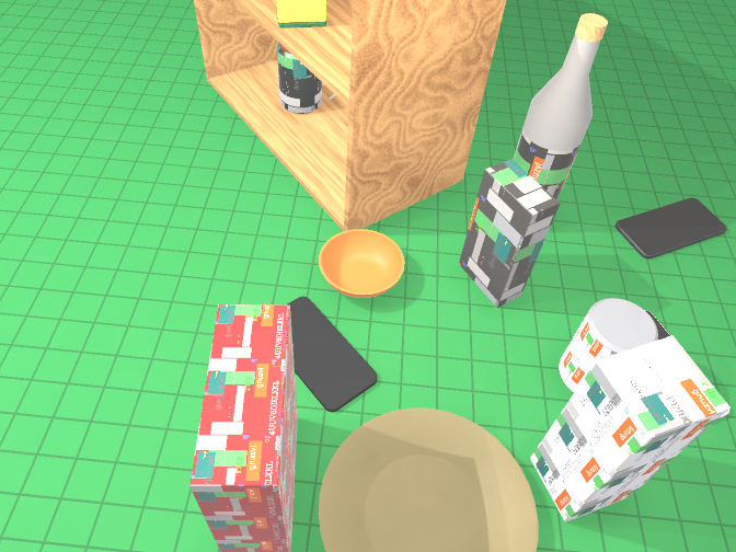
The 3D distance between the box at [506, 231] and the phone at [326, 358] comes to 10 in.
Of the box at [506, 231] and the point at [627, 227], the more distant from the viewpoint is the point at [627, 227].
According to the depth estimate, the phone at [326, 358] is 28 in from the camera.
